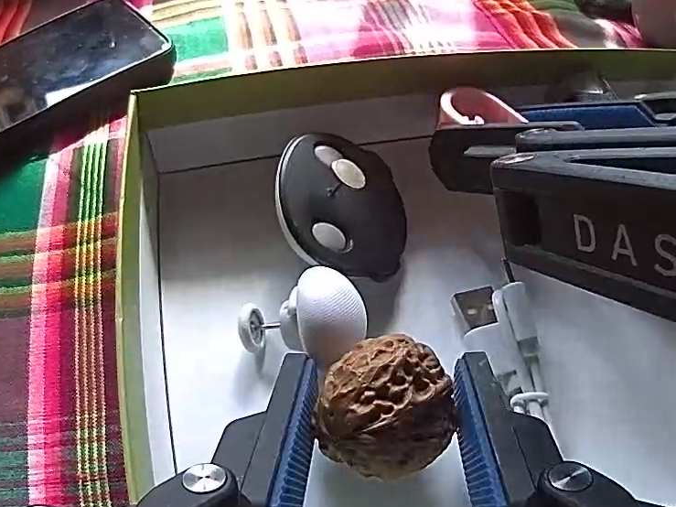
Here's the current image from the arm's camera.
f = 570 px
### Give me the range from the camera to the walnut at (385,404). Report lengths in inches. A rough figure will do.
approx. 4 inches

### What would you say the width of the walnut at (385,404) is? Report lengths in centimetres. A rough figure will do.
approx. 3 centimetres

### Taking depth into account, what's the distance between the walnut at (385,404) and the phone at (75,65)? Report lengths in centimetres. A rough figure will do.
approx. 19 centimetres

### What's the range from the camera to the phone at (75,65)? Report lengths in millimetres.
approx. 198 millimetres

